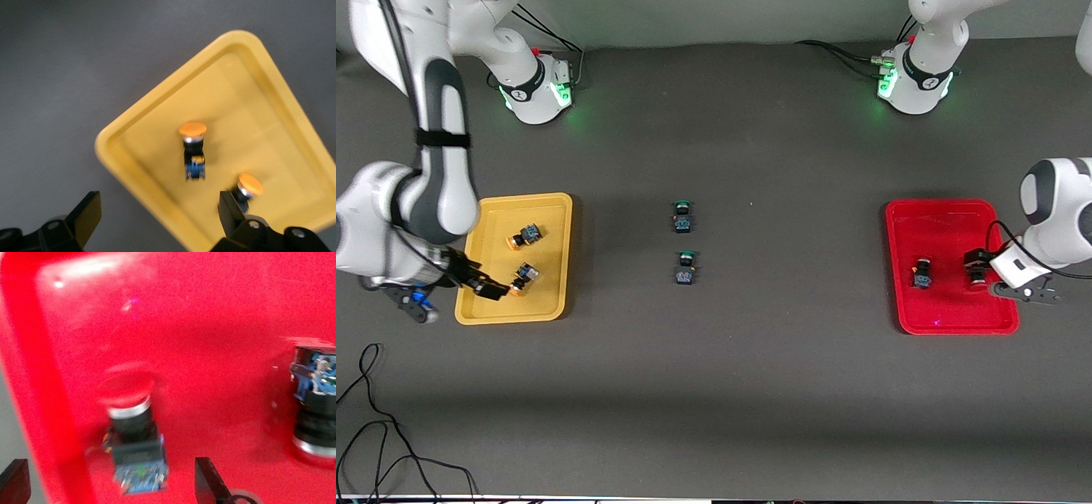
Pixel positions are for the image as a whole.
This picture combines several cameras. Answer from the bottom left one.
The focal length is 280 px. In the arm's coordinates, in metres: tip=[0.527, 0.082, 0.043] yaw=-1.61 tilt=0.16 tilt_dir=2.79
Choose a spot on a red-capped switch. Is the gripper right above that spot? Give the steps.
Red-capped switch: at (132, 443)
Spot straight below the gripper: (116, 458)
Gap right in the image ≈ 0.011 m
Gap up in the image ≈ 0.010 m
Image right, in the arm's axes = (cos(yaw), sin(yaw)) = (cos(-1.61), sin(-1.61)) = (-0.039, -0.999)
Image up, in the arm's axes = (-sin(yaw), cos(yaw)) = (0.999, -0.039)
Move = gap right × image right + gap up × image up = 0.011 × (-0.039, -0.999) + 0.010 × (0.999, -0.039) = (0.010, -0.011) m
Goal = tip + move = (0.527, 0.082) + (0.010, -0.011) = (0.537, 0.071) m
Distance to move = √(0.010² + (-0.011)²) = 0.015 m
Lined up (within 0.02 m)? 0.015 < 0.02, so yes
